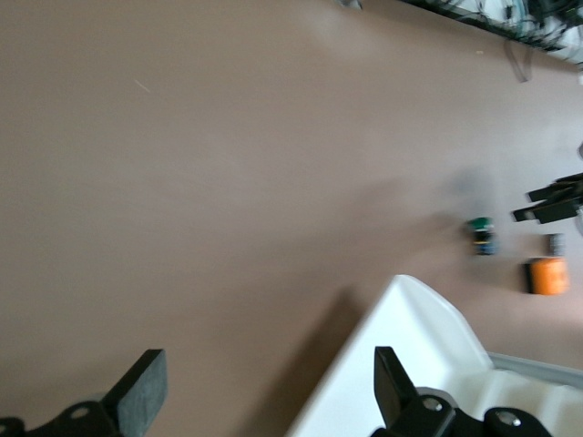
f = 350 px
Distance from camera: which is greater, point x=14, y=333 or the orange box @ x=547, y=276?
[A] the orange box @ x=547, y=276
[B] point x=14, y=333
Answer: A
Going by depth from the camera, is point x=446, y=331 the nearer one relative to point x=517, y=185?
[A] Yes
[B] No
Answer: A
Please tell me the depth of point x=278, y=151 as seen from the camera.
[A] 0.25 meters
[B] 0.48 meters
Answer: B
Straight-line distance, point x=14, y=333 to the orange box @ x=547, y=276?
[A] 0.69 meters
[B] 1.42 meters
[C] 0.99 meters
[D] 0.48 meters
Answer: C
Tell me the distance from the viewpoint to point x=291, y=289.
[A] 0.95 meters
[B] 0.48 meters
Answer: B
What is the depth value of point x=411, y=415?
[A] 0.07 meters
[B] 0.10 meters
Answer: B
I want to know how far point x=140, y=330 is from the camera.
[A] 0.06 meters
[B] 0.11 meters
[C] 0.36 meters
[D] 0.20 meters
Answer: C
